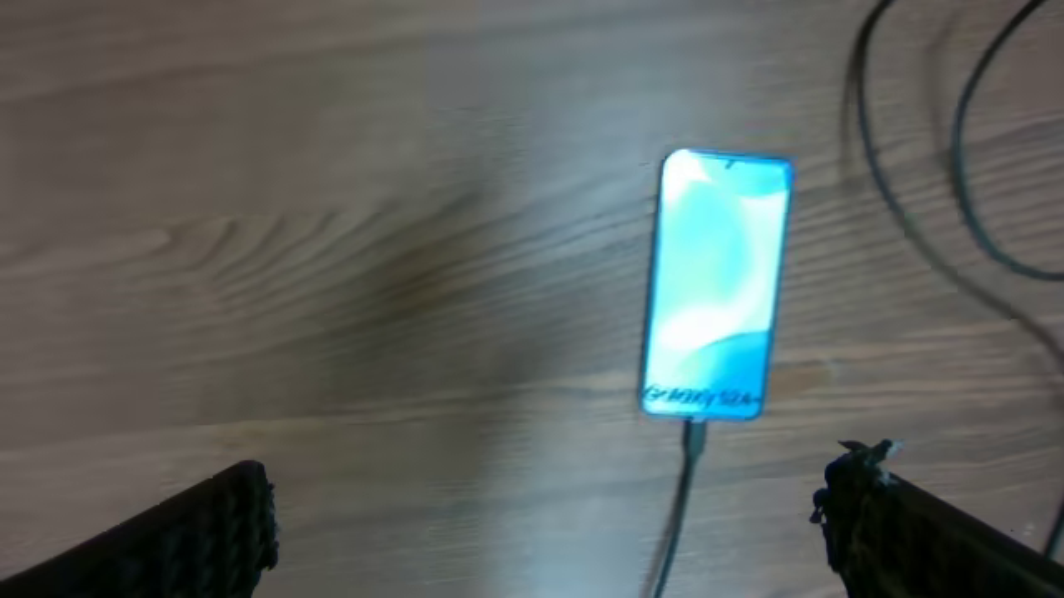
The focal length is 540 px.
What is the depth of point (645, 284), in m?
0.328
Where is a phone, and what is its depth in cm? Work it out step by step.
Pixel: (725, 190)
Edge pixels: (700, 419), (729, 155)
Apparent span = √((729 - 700)² + (419 - 155)²) = 266 px
Physical span ≈ 15.9 cm
Distance = focal length · physical span / apparent span = 540 · 15.9 / 266 = 32.3 cm
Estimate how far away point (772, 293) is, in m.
0.322
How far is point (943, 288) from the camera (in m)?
0.333
